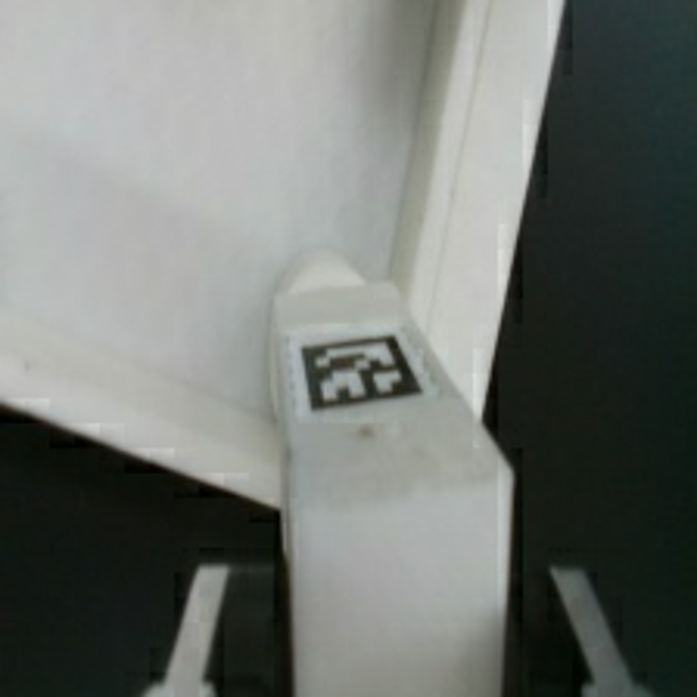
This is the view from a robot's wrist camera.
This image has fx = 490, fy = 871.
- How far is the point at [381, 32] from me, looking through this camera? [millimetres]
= 155
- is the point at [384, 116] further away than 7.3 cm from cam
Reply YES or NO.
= YES
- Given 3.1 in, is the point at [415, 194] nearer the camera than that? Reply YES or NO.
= NO
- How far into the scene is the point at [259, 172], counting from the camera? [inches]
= 6.0
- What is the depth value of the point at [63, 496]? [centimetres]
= 15.4
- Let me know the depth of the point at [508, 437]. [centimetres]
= 17.8
